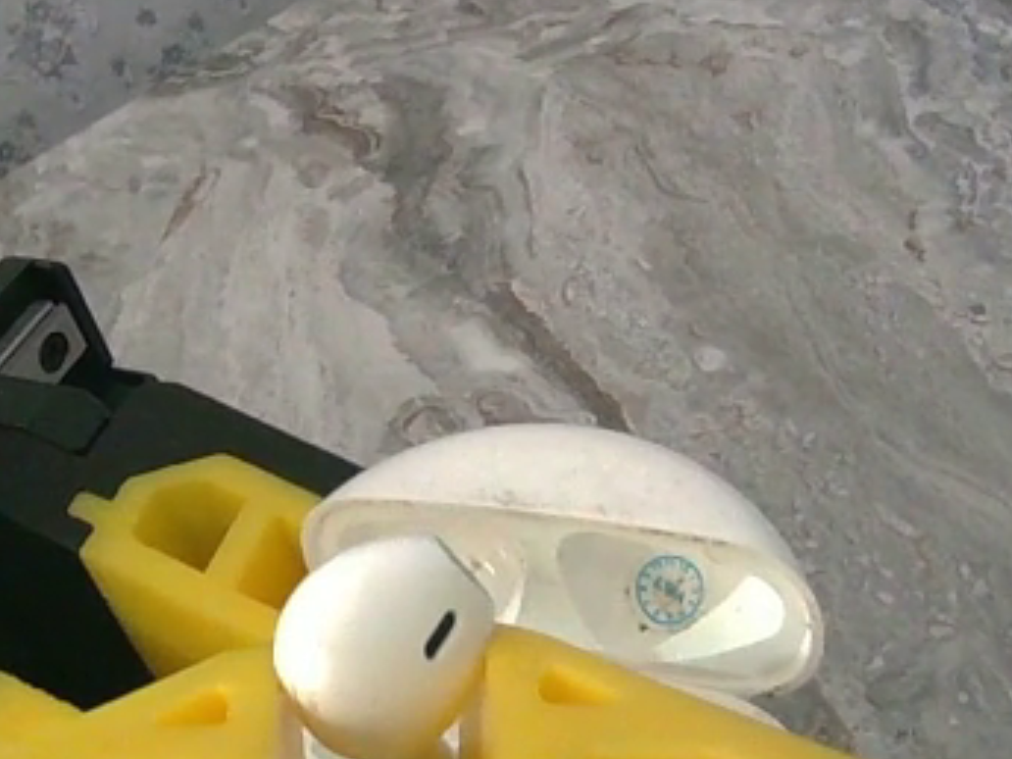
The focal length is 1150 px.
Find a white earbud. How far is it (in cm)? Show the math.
Pixel: (383, 633)
Edges: (274, 659), (469, 691)
Size in the image = √((469 - 274)² + (691 - 659)²) = 198 px
Actual size ≈ 1.4 cm
Distance = focal length · actual size / size in the image = 1150 · 1.4 / 198 = 8.1 cm
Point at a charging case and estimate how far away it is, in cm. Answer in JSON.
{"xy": [613, 545], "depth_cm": 9.7}
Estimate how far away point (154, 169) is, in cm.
57.8
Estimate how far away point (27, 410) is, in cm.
13.8
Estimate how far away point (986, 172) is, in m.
0.41
